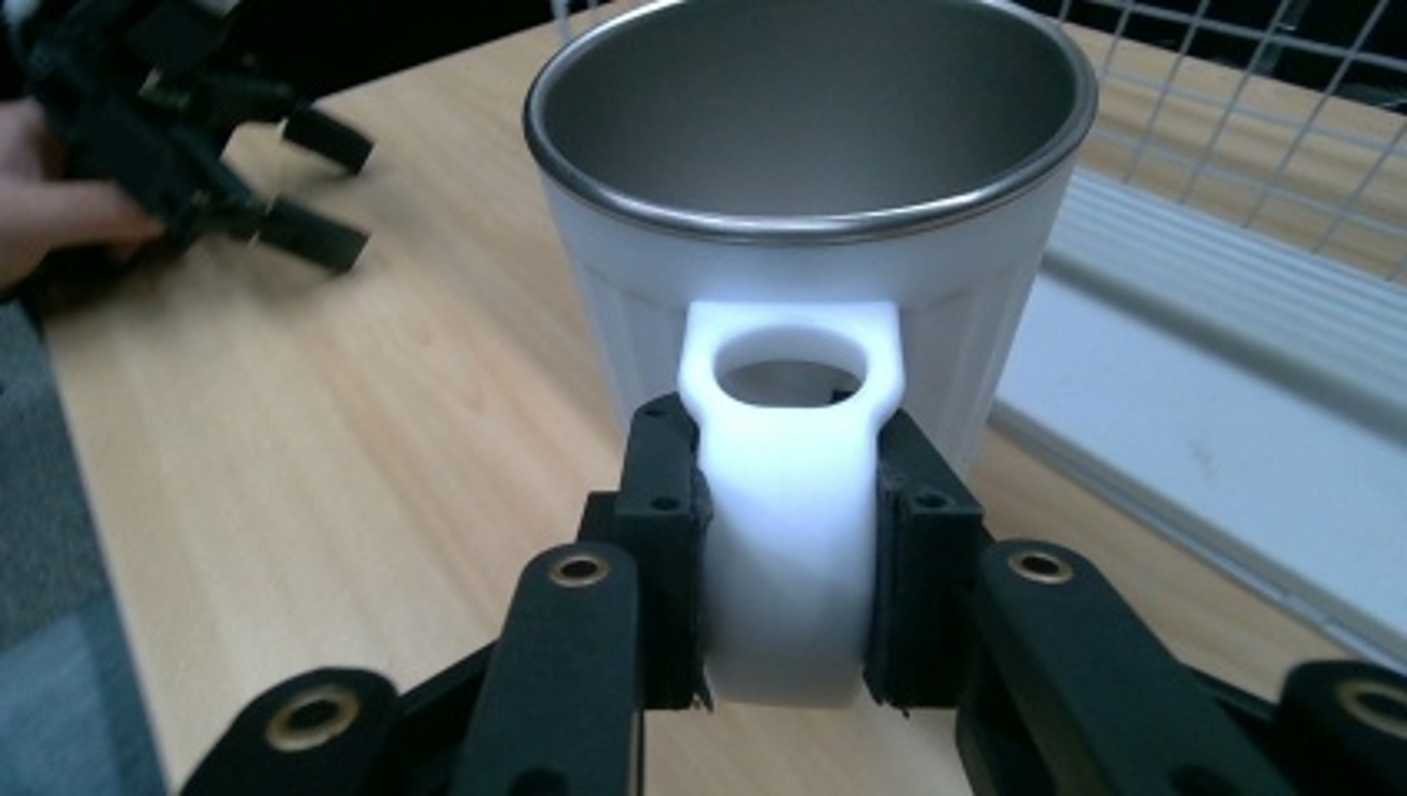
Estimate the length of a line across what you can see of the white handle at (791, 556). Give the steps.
Real size ≈ 4.8 cm
Edges: (791, 306), (791, 704)
Size in the image = 704 − 306 = 398 px
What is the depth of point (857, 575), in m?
0.07
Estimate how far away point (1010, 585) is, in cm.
6.5
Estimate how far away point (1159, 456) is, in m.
0.22
